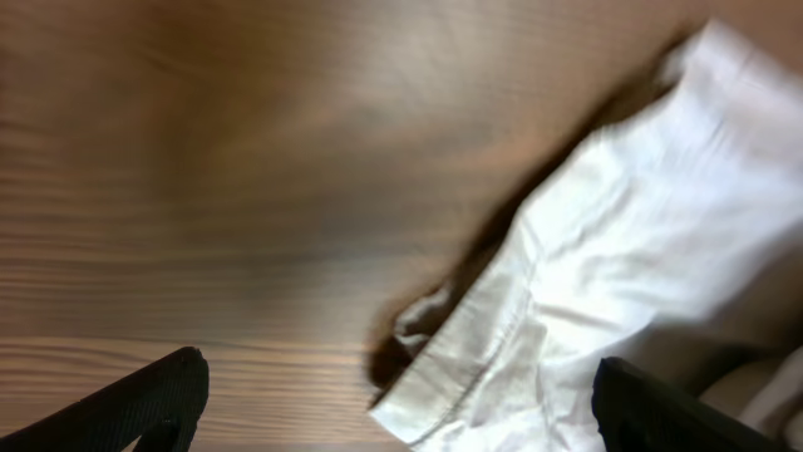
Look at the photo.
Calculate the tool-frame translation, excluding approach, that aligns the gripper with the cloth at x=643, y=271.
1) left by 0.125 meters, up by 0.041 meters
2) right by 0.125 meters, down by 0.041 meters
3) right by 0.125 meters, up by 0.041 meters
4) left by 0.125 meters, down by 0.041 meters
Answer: 2
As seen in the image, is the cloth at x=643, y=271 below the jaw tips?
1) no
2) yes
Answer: 1
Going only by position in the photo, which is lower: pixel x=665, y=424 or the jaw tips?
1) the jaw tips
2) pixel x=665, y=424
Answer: 2
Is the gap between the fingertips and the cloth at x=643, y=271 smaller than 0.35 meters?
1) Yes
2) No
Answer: 1
